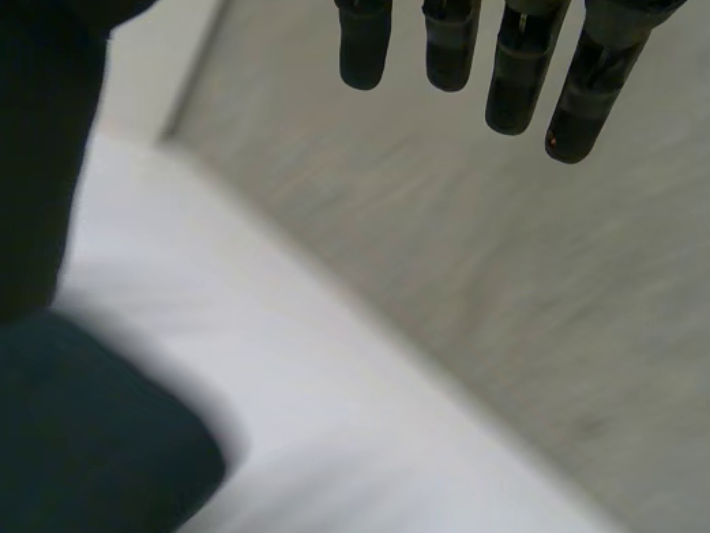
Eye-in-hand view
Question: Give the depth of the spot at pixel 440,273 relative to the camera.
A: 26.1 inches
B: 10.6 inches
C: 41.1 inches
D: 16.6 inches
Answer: A

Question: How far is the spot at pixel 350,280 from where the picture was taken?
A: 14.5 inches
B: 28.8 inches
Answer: B

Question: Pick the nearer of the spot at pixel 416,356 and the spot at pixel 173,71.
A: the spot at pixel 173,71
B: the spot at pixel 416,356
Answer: B

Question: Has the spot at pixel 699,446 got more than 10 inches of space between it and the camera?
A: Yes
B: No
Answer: A

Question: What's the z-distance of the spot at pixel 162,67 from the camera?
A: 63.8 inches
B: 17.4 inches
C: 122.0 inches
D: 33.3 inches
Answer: D

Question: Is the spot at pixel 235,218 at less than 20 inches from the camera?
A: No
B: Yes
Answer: A

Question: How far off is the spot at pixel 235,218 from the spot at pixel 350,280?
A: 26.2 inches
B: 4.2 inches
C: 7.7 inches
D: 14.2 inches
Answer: C

